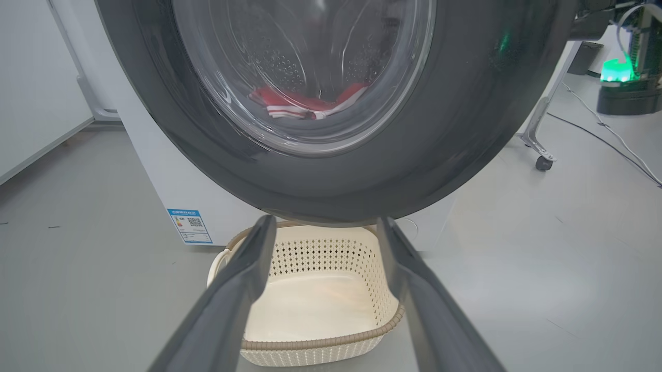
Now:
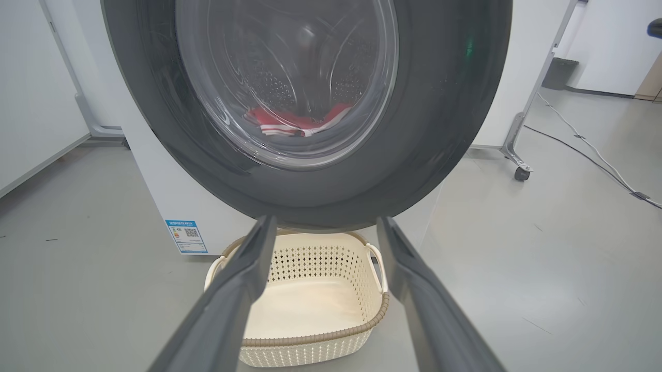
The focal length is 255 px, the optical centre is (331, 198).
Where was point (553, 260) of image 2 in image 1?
[578, 256]
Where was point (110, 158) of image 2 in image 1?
[114, 143]
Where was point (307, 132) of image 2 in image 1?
[318, 114]
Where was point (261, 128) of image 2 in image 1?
[268, 109]
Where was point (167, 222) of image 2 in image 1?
[169, 211]
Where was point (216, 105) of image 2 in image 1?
[216, 80]
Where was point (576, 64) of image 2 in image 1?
[600, 47]
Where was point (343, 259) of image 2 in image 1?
[355, 253]
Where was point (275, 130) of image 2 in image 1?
[283, 112]
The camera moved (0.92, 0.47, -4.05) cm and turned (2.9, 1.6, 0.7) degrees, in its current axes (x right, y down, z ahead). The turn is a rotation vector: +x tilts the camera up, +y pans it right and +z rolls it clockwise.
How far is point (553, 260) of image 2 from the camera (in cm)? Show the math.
Same point in image 1: (578, 256)
Lens distortion: too large to triangulate
Depth by eye ≈ 68.7 cm
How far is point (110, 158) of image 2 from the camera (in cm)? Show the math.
Same point in image 1: (114, 143)
Lens distortion: too large to triangulate
Depth by eye ≈ 100.6 cm
